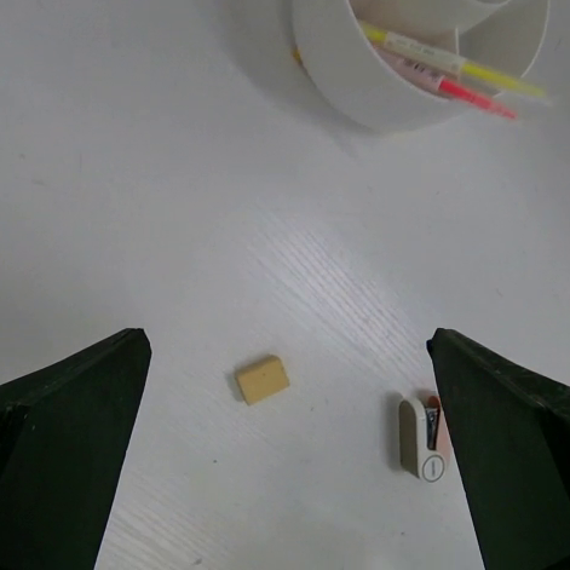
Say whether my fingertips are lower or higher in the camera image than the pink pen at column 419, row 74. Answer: lower
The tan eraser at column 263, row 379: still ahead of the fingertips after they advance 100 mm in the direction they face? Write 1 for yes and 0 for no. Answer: 0
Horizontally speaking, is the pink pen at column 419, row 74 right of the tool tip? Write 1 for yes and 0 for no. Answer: 1
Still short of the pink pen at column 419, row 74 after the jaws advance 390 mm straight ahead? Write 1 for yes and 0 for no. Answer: 0
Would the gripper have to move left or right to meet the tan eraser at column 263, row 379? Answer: left
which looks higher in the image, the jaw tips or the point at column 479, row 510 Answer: the jaw tips
